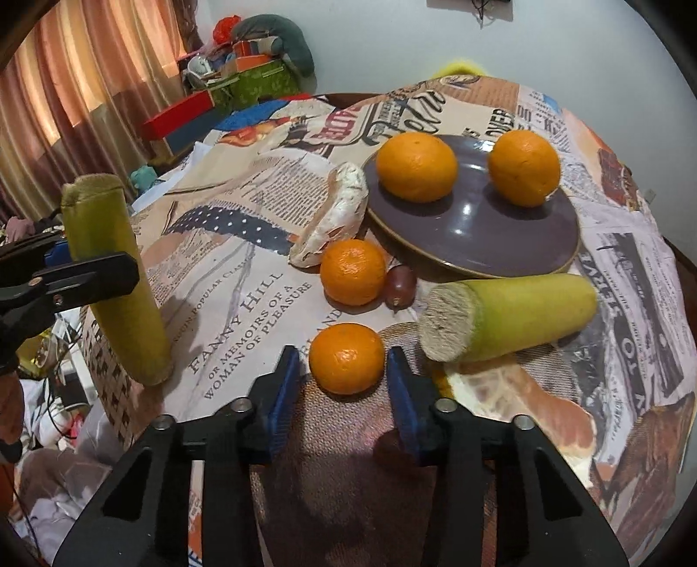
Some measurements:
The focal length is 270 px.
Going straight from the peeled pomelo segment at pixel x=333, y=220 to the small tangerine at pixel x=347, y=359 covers 85 millimeters.
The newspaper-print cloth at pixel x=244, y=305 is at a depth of 155 millimeters.
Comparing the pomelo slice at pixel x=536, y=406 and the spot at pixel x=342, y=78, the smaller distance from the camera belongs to the pomelo slice at pixel x=536, y=406.
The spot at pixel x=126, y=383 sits 136 millimeters from the camera.
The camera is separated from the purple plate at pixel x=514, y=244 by 166 millimeters.
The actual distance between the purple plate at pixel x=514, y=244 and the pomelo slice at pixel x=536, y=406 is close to 121 millimeters.
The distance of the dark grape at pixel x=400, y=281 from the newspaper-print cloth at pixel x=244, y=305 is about 92 millimeters.
